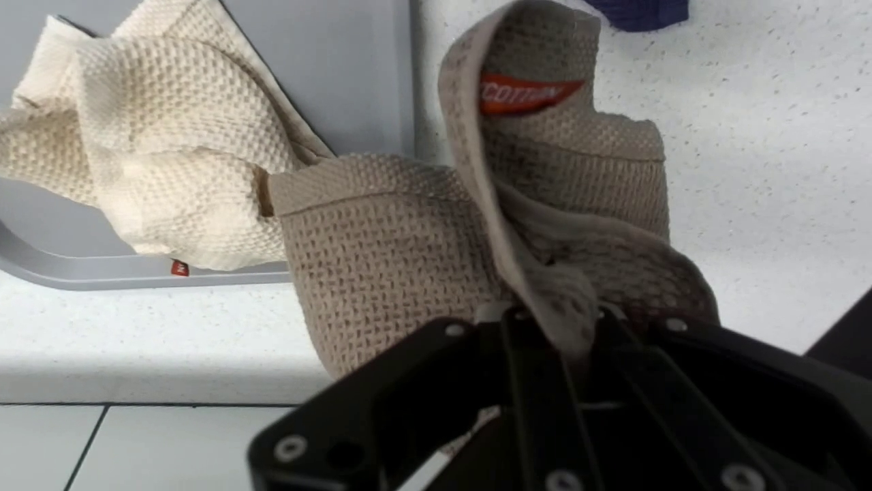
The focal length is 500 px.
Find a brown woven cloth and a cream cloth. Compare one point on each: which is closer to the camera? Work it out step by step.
Brown woven cloth: at (419, 239), depth ≈ 15.4 cm
Cream cloth: at (152, 125), depth ≈ 26.9 cm
Comparison: 15.4 < 26.9
Answer: brown woven cloth
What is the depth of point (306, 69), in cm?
28.2
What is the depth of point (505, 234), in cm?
14.3
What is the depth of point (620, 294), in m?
0.15
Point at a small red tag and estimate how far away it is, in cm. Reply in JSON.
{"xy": [513, 96], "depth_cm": 15.5}
